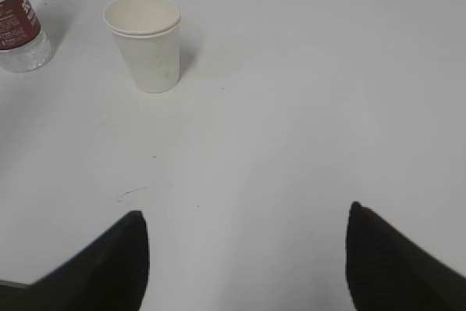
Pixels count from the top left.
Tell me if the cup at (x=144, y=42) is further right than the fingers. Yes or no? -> No
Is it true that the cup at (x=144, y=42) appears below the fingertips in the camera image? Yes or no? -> No
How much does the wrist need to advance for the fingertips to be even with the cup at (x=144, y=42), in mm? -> About 289 mm
